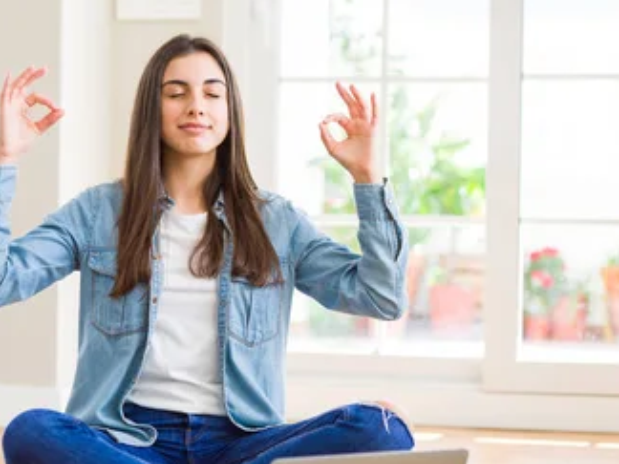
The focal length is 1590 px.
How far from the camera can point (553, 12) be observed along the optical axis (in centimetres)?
489

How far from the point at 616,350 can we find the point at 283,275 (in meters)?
2.16

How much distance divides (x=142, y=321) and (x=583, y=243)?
231 cm

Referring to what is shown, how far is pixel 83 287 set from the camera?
2910 millimetres

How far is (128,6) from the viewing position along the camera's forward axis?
5016 mm

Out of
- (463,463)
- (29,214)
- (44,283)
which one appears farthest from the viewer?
(29,214)

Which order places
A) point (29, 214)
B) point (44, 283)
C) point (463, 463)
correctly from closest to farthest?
point (463, 463) < point (44, 283) < point (29, 214)

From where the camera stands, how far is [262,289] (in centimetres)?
288

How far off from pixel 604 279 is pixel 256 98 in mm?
1236

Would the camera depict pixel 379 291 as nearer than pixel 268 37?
Yes

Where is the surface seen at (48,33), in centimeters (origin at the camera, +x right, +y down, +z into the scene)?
(-77, -59, 476)

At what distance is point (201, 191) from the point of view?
2.96 metres

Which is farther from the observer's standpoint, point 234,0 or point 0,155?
point 234,0

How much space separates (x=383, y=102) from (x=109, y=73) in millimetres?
864

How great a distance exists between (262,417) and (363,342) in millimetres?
2234

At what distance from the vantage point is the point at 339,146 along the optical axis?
2647 millimetres

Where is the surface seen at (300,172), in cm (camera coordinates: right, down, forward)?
(-3, -19, 514)

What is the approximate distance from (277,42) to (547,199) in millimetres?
996

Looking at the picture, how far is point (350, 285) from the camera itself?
2820 mm

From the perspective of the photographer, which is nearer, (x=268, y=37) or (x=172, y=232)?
(x=172, y=232)

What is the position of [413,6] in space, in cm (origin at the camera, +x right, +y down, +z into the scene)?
(33, -71, 503)

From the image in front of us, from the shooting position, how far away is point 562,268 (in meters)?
4.85

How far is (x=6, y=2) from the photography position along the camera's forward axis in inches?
189
